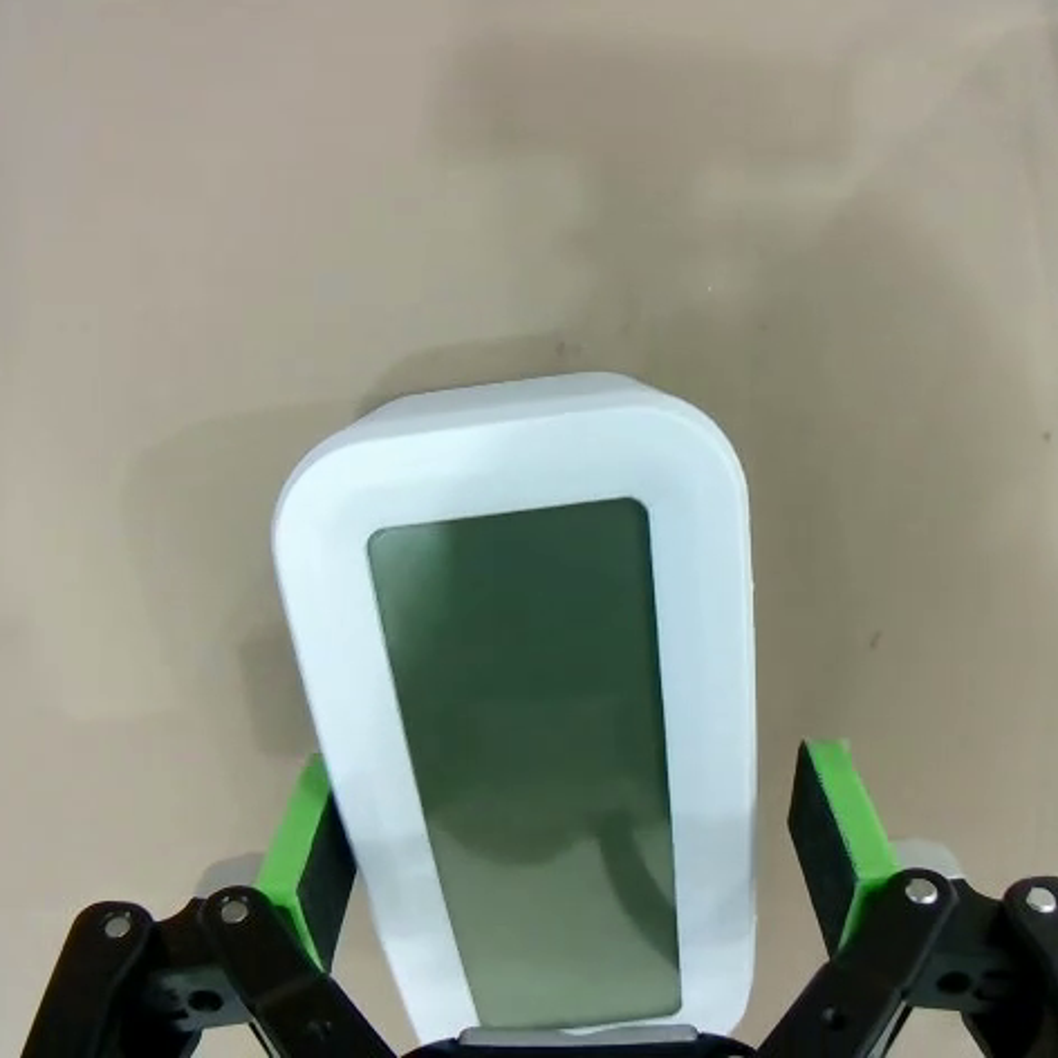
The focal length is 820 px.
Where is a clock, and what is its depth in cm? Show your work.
Location: (523, 680)
Edges: (312, 713), (754, 699)
Size in pixels = √((754 - 312)² + (713 - 699)²) = 442 px
Actual size ≈ 6.9 cm
Distance from the camera = focal length × actual size / size in pixels = 820 × 6.9 / 442 = 12.8 cm
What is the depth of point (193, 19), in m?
0.126
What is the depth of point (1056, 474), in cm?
16.2
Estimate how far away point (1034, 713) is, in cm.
18.1
